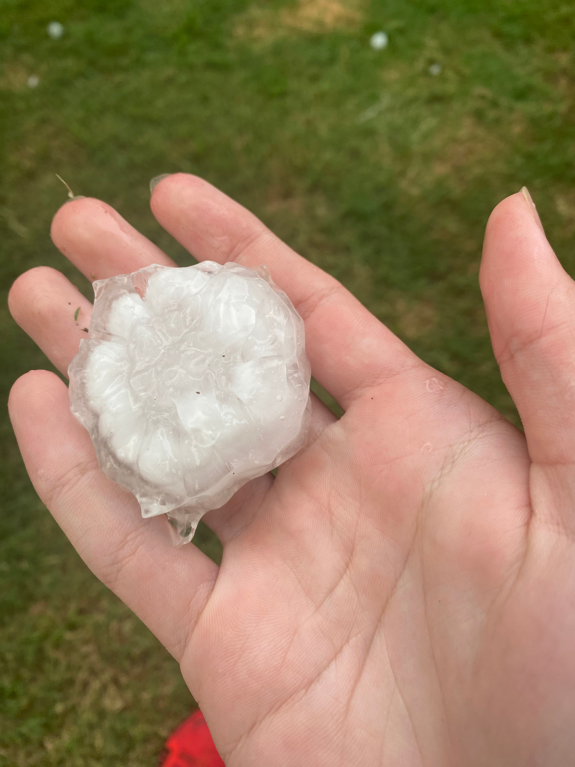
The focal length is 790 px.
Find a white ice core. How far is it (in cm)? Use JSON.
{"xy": [190, 386], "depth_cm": 17.5}
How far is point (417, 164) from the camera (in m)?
0.253
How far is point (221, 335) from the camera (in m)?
0.176
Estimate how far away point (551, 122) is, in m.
0.251
